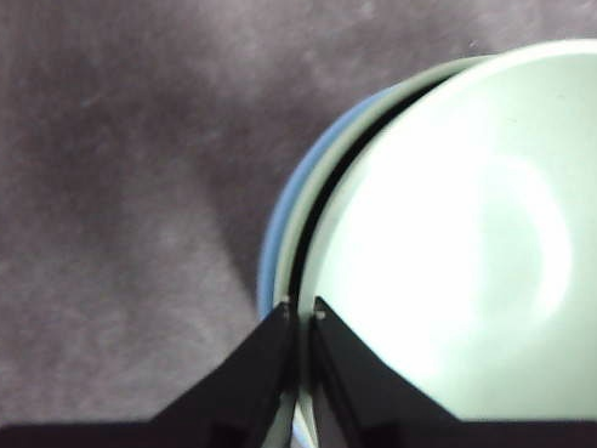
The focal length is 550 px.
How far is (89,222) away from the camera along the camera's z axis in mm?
204

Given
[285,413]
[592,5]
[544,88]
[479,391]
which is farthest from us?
[592,5]

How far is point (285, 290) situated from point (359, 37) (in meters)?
0.148

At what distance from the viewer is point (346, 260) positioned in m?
0.161

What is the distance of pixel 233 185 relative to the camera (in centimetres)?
21.8

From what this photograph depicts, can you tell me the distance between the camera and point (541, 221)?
175mm

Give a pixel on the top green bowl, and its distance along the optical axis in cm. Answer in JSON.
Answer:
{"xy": [488, 253], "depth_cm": 17.7}

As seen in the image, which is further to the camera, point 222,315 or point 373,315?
point 222,315

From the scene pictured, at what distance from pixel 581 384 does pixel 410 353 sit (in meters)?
0.053

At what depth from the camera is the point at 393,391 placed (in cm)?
8.8

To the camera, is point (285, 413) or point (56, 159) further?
point (56, 159)

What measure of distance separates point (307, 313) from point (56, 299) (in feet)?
0.387

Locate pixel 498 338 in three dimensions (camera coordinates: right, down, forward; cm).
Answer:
(6.4, 3.7, 17.9)

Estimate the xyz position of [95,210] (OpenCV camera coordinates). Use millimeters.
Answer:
(-75, -5, 205)

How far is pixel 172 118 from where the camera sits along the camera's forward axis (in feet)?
0.706

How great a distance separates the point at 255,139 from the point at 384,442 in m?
0.171

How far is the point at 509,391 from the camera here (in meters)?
0.176

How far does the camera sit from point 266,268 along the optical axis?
0.190 meters
